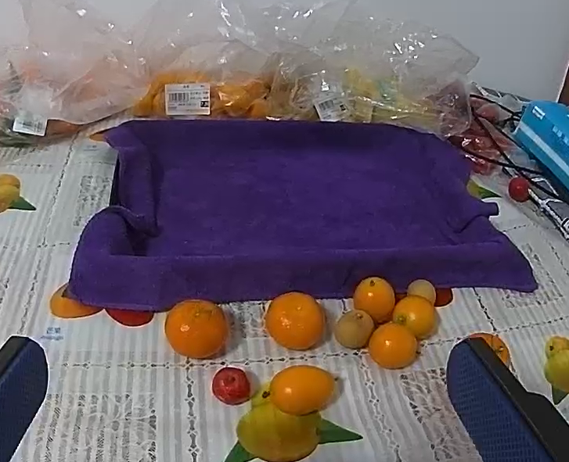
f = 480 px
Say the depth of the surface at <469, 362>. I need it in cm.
Approx. 10.3 cm
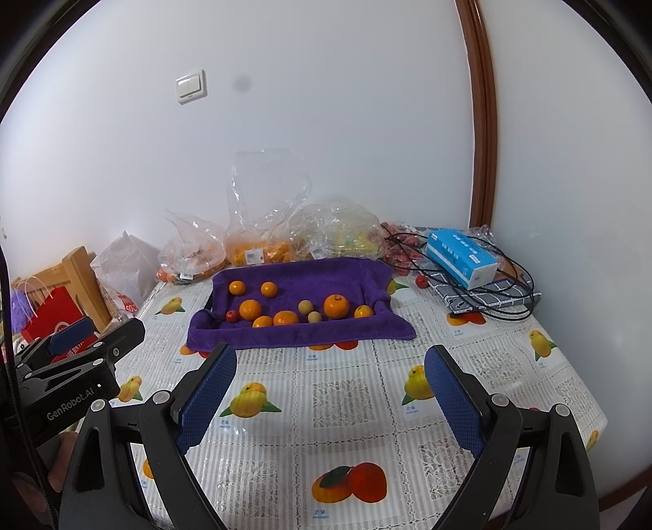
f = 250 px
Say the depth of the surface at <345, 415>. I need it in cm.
Approx. 28.3 cm
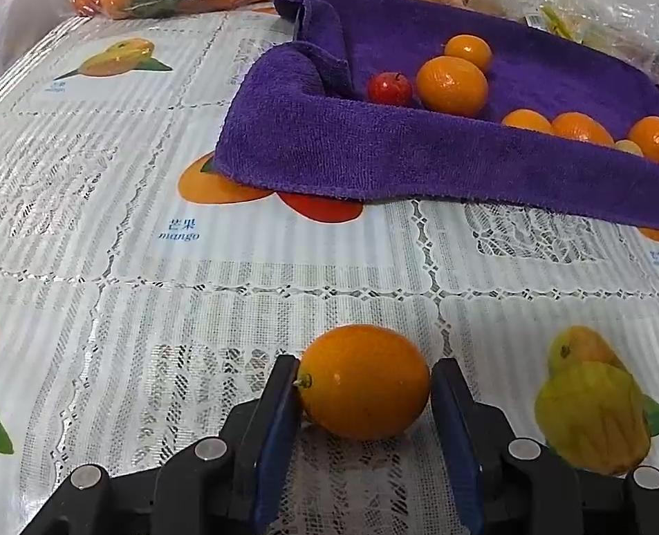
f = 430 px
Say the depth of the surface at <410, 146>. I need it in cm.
Approx. 16.8 cm
